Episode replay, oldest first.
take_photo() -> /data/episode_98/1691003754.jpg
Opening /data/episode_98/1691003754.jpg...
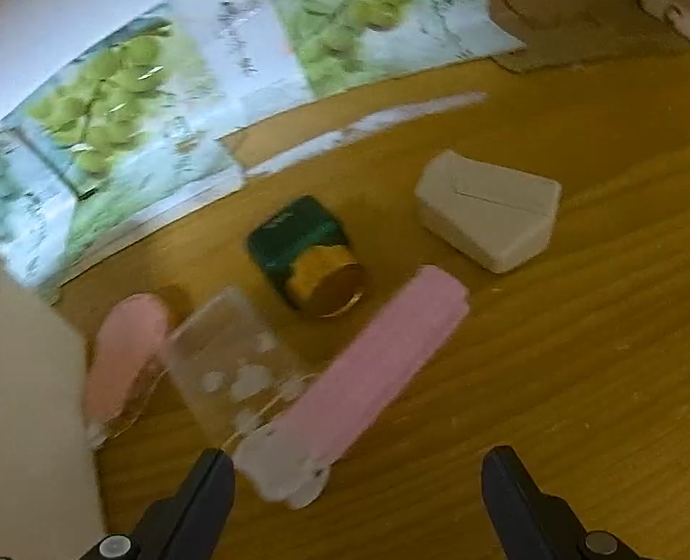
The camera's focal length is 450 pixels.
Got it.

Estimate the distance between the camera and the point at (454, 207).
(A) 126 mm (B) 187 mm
B

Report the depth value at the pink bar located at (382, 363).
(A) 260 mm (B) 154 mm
B

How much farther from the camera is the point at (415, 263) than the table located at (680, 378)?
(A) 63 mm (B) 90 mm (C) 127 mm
A

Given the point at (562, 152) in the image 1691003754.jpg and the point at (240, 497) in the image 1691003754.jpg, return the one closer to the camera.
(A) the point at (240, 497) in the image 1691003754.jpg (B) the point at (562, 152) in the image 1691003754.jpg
A

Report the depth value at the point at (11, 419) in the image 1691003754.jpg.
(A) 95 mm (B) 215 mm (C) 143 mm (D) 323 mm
C

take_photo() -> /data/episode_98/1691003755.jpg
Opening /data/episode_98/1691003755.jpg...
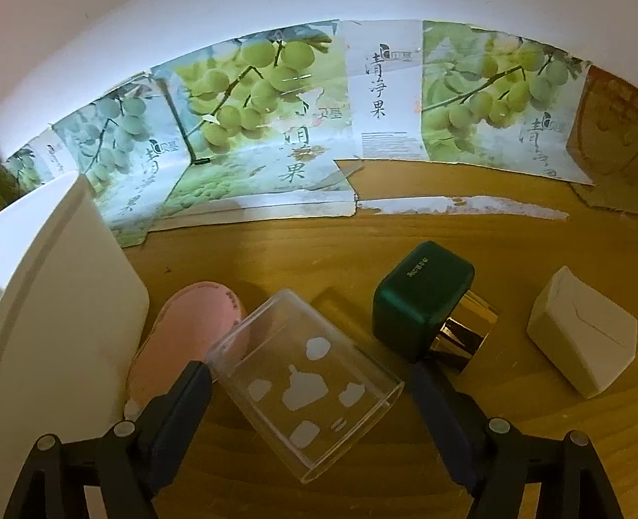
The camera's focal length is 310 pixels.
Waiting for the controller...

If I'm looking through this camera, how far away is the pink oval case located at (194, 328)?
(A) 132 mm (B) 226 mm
A

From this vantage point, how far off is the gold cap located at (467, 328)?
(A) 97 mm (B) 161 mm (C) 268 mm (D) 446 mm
A

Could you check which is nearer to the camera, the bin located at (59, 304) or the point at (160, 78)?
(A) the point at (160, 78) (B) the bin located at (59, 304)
B

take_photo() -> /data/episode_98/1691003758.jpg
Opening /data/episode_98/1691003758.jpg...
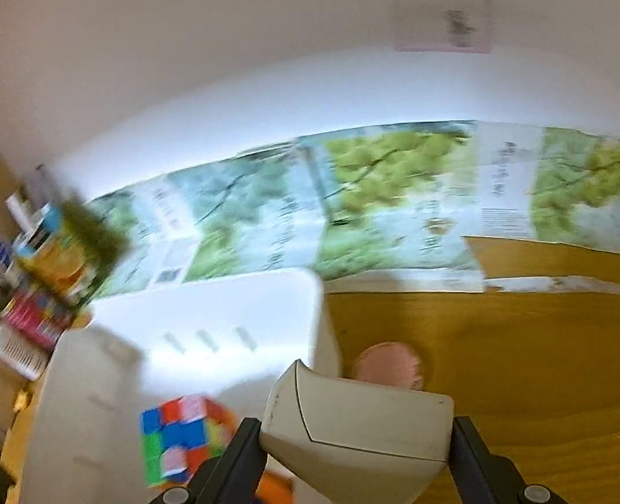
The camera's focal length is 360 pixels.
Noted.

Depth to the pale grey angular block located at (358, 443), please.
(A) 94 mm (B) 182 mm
A

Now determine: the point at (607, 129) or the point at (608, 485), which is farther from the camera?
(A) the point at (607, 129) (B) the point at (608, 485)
A

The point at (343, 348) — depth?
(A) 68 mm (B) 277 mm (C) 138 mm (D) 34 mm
B

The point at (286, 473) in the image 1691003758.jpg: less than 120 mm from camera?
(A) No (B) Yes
A

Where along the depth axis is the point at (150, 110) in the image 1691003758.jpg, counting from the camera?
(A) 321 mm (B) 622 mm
A

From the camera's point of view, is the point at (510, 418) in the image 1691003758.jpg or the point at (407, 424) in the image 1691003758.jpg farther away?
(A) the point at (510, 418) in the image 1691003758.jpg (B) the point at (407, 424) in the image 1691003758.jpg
A

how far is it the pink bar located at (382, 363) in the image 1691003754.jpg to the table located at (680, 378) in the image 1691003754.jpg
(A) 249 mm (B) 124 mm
B

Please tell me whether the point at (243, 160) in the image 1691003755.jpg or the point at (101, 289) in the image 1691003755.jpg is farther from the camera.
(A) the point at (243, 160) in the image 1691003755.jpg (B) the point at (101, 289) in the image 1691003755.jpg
A

